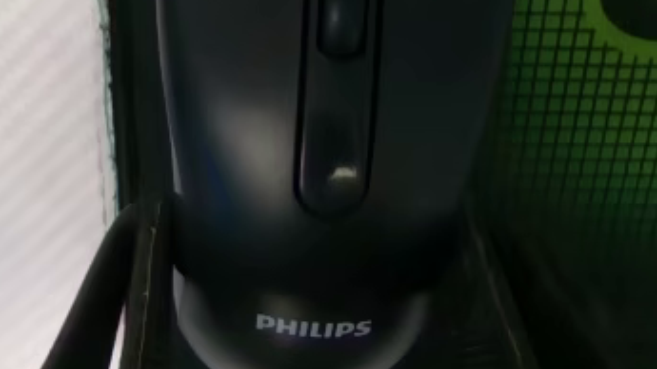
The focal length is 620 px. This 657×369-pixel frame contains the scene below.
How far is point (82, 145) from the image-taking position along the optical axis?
0.461 ft

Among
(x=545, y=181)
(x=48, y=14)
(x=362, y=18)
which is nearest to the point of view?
(x=362, y=18)

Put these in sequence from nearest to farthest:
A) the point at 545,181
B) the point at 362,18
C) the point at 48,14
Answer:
the point at 362,18 → the point at 48,14 → the point at 545,181

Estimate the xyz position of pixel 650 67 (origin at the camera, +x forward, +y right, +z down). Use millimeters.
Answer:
(151, 72, -26)

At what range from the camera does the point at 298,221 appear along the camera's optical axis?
10.1 cm

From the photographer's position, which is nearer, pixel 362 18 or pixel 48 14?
pixel 362 18

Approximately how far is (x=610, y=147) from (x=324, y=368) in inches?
3.57

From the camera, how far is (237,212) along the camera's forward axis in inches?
3.94

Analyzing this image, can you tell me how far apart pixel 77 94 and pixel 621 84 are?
125 millimetres

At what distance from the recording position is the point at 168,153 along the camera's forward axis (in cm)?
14.3

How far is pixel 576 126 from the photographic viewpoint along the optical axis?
0.153 metres

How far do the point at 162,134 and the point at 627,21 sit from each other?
0.350 feet

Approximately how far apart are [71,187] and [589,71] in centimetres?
12.3

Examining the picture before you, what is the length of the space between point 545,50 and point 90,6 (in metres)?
0.101

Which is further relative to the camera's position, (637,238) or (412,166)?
(637,238)

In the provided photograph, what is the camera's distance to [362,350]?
111 mm

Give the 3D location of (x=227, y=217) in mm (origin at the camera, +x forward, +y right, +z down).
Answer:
(101, -17, 6)

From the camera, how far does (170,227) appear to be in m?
0.112

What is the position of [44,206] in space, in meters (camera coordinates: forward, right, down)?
(0.144, -0.069, 0.005)

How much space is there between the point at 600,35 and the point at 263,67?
3.51 inches

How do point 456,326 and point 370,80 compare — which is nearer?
point 370,80

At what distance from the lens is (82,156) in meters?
0.141

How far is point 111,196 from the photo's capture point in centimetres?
14.4
